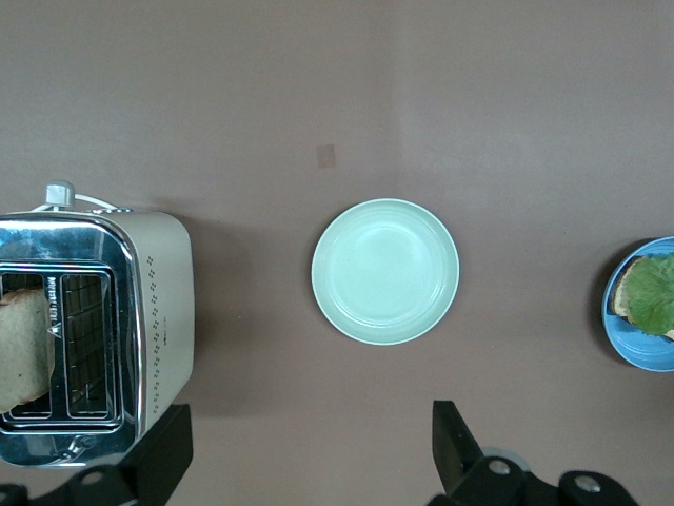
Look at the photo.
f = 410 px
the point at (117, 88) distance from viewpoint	52.0 cm
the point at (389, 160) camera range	55.0 cm
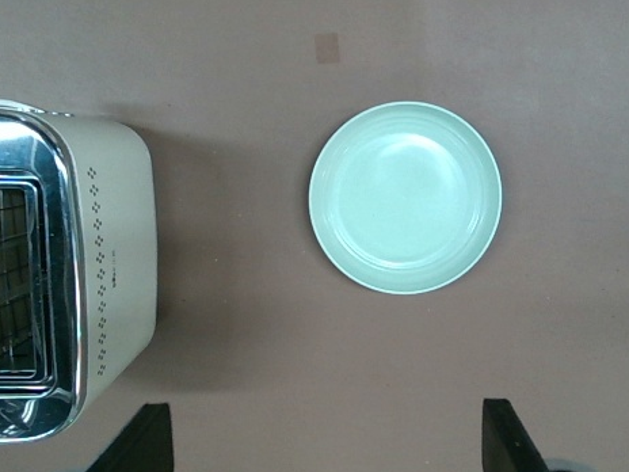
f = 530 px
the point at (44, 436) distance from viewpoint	42.1 cm
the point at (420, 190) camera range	54.6 cm
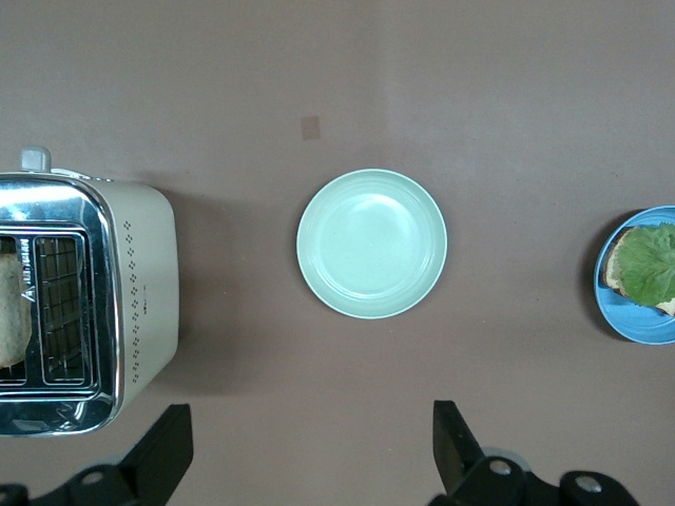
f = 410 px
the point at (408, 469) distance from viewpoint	60.9 cm
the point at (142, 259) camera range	42.6 cm
